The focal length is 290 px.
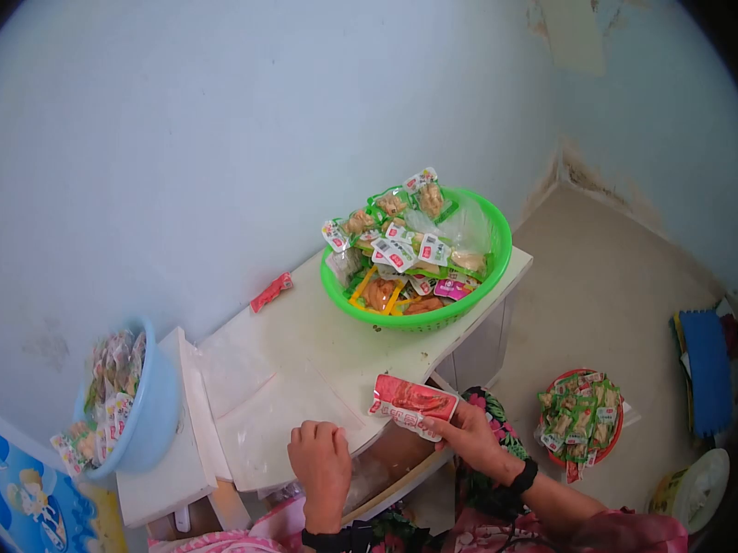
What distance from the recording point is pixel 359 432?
0.406m

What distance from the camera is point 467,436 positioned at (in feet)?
1.064

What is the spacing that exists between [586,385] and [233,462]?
105.8 centimetres

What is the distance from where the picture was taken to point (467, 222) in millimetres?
513

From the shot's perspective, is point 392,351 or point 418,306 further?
point 392,351

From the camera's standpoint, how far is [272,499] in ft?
1.317

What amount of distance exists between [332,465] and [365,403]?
0.430ft

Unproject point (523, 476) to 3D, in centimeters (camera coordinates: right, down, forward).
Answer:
(21.7, 26.8, 27.4)

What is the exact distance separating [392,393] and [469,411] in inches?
5.03

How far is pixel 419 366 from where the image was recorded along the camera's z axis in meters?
0.457

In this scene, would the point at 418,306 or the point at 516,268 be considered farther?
the point at 516,268

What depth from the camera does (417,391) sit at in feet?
1.321

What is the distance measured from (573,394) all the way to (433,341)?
0.692 m

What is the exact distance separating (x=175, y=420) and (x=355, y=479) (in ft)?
1.206

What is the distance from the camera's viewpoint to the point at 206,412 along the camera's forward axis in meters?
0.485

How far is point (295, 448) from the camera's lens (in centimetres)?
35.5

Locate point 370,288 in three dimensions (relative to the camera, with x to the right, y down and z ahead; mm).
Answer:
(3, 21, 510)

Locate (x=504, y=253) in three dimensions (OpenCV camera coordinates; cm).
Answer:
(21.9, -3.8, 42.1)

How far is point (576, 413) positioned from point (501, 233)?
0.728 meters

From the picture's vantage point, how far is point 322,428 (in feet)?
1.246
